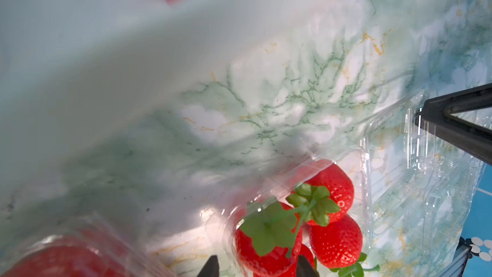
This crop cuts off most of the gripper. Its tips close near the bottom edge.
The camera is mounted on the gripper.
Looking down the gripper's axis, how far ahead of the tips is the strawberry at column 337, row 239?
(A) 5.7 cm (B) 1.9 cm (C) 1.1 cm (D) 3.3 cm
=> (D)
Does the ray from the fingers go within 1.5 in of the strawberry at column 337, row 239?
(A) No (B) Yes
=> (A)
